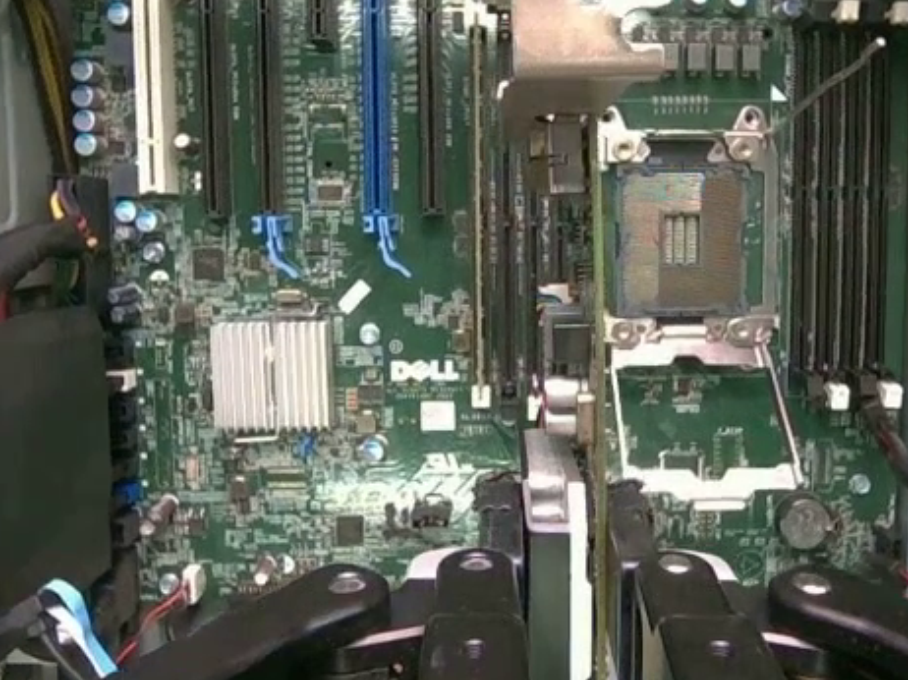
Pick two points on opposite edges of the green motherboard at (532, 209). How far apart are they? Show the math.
Physical size ≈ 30.3 cm
Opposite edges: (117, 220), (902, 201)
Size in the image = sqrt((902 - 117)^2 + (220 - 201)^2) = 785 px
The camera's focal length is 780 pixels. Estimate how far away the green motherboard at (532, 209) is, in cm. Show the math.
Distance from the camera = focal length * physical size / size in the image = 780 * 30.3 / 785 = 30.1 cm
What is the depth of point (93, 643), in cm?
22.0
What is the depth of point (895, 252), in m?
0.306
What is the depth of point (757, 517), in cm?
31.2
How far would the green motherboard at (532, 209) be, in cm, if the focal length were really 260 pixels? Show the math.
Distance from the camera = focal length * physical size / size in the image = 260 * 30.3 / 785 = 10.0 cm
